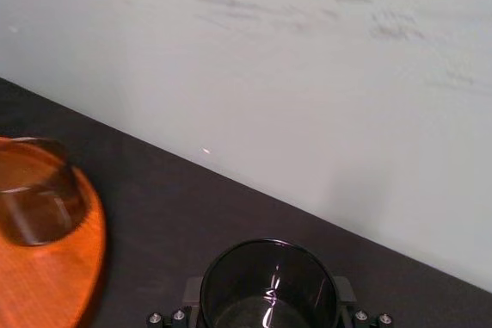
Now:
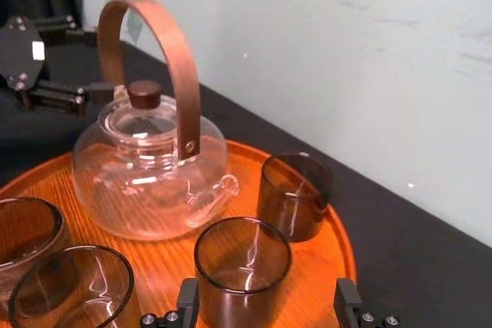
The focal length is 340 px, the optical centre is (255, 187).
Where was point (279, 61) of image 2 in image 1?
[45, 32]
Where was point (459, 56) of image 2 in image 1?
[198, 3]
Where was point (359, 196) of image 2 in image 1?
[148, 174]
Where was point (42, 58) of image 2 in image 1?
out of view
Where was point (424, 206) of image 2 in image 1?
[223, 171]
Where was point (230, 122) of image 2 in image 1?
[9, 112]
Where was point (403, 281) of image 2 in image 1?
[174, 260]
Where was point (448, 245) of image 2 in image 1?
[235, 210]
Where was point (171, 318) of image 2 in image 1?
on the gripper
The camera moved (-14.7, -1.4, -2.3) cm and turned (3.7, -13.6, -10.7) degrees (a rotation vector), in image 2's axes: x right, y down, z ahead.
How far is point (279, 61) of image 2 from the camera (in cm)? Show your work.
Same point in image 1: (45, 32)
Lens distortion: small
Corrected for the turn = (45, 32) rotated by (-3.7, 13.6, 10.7) degrees = (173, 46)
Disparity in x = 173 − 279 = -106 px
Pixels from centre = 173 − 255 = -82 px
Depth = (focal length × move right − pixels from centre × move ahead) / disparity = (340 × (-14.7) − (-82) × (-2.3)) / (-106) = (-4998 − 188.6) / (-106) = -5186.6 / (-106) = 48.9 cm
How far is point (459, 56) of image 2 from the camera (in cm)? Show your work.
Same point in image 1: (198, 3)
Lens distortion: small
Corrected for the turn = (198, 3) rotated by (-3.7, 13.6, 10.7) degrees = (311, 31)
Disparity in x = 311 − 459 = -148 px
Pixels from centre = 311 − 255 = 56 px
Depth = (focal length × move right − pixels from centre × move ahead) / disparity = (340 × (-14.7) − 56 × (-2.3)) / (-148) = (-4998 − (-128.8)) / (-148) = -4869.2 / (-148) = 32.9 cm
